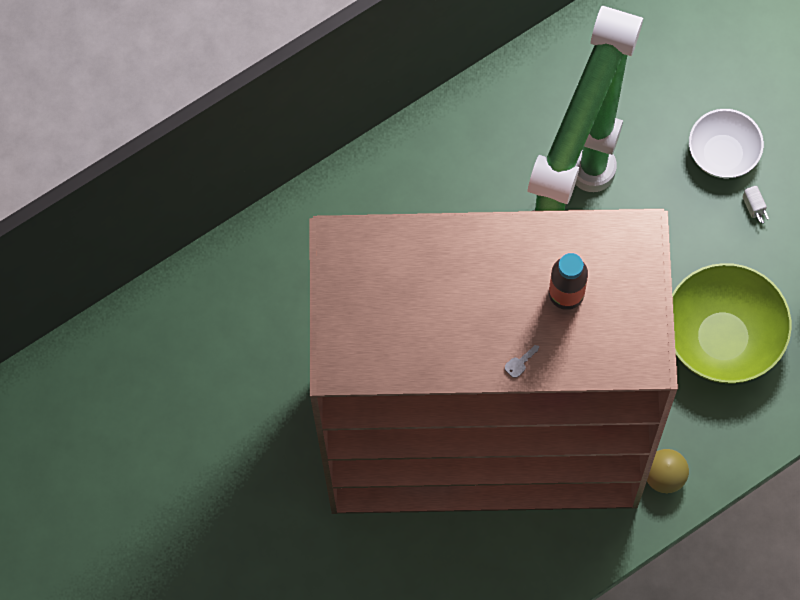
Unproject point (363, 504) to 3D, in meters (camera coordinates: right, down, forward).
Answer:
(-0.055, 0.309, 3.490)

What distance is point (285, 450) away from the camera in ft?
11.576

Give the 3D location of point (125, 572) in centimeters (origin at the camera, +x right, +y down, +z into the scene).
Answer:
(-41.2, 40.9, 347.0)

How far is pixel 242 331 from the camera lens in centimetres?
359.2

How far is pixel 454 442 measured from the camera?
10.507 feet

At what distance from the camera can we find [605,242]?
2970mm

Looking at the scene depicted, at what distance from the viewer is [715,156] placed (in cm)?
367.1

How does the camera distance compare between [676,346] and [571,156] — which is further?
[676,346]

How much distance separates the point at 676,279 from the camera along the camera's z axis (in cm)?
360.9

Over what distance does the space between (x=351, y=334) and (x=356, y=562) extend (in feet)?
2.098

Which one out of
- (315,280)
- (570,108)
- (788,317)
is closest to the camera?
(315,280)

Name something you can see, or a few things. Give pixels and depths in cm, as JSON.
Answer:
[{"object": "ball", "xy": [668, 471], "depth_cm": 344.0}, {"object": "bowl", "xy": [729, 323], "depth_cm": 357.9}]

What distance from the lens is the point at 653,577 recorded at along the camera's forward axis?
4414 mm

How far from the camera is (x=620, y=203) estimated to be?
3.652m

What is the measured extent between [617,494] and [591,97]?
640 millimetres

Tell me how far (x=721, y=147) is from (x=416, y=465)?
0.759 metres

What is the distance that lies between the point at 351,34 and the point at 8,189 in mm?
1545

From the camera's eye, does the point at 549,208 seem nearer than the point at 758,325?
Yes
